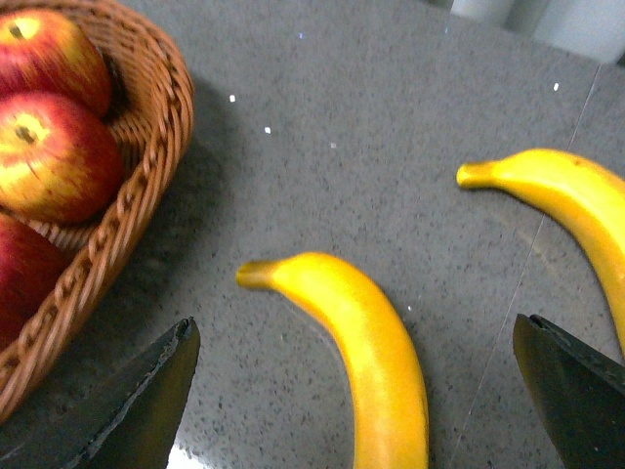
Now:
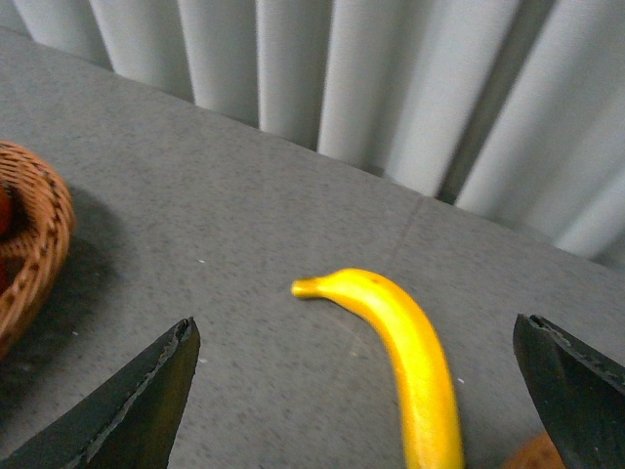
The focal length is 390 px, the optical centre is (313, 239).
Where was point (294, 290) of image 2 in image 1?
[460, 178]
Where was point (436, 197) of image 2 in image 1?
[618, 65]
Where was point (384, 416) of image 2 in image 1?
[589, 330]
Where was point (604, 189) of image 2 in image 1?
out of view
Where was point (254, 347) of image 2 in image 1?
[415, 245]
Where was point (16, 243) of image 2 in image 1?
[121, 125]
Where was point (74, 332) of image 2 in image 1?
[203, 227]
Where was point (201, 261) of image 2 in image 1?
[333, 145]
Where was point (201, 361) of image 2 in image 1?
[355, 260]
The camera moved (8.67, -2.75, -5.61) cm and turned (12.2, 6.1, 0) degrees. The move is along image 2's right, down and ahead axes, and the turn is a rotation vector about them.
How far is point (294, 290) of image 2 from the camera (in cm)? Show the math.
In image 1: (460, 178)
Lens distortion: small
Corrected for the turn = (460, 178) rotated by (-12.2, -6.1, 0) degrees = (413, 262)
Parallax in x = 413 − 294 = 119 px
Pixels from centre = 413 − 313 = 100 px
Depth = (focal length × move right − pixels from centre × move ahead) ÷ parallax = (390 × 8.67 − 100 × (-5.61)) ÷ 119 = (3381.3 − (-561)) ÷ 119 = 3942.3 ÷ 119 = 33.1 cm
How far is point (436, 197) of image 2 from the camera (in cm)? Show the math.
In image 1: (618, 65)
Lens distortion: small
Corrected for the turn = (618, 65) rotated by (-12.2, -6.1, 0) degrees = (540, 166)
Parallax in x = 540 − 436 = 104 px
Pixels from centre = 540 − 313 = 227 px
Depth = (focal length × move right − pixels from centre × move ahead) ÷ parallax = (390 × 8.67 − 227 × (-5.61)) ÷ 104 = (3381.3 − (-1273.47)) ÷ 104 = 4654.77 ÷ 104 = 44.8 cm
